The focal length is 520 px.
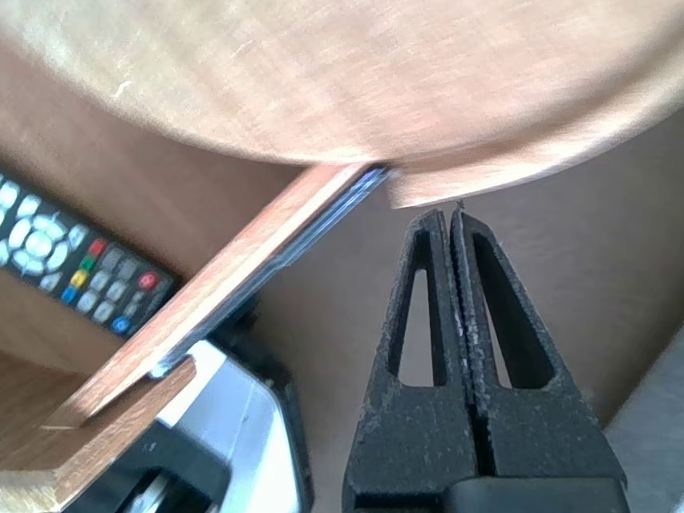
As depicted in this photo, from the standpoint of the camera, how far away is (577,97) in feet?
0.610

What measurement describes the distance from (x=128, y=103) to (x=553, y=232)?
727 mm

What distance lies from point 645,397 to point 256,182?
628 millimetres

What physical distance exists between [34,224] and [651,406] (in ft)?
2.294

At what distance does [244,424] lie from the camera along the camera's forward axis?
59.8 centimetres

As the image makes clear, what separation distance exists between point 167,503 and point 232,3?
0.639 meters

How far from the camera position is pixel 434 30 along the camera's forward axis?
0.186 m

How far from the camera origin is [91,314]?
31.3cm

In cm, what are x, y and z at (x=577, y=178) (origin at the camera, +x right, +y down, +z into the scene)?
(37.6, -12.6, 78.4)

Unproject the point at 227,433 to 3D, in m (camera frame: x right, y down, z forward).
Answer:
(-0.127, 0.198, 0.601)

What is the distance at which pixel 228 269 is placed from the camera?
0.813 feet

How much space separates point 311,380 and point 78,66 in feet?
2.444

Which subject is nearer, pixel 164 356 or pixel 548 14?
pixel 548 14

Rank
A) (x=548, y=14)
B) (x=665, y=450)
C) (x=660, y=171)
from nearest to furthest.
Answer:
(x=548, y=14) < (x=665, y=450) < (x=660, y=171)

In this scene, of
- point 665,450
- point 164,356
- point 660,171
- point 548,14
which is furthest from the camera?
point 660,171

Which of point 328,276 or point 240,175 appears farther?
point 328,276

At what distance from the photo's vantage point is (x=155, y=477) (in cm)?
65.4

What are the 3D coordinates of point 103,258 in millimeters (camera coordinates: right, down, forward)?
(-132, 1, 306)

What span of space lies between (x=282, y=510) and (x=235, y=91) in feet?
1.787

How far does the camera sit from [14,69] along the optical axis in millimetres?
310

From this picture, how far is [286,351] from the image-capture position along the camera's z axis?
2.923 ft

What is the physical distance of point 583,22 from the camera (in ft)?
0.596

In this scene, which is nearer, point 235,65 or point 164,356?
point 235,65
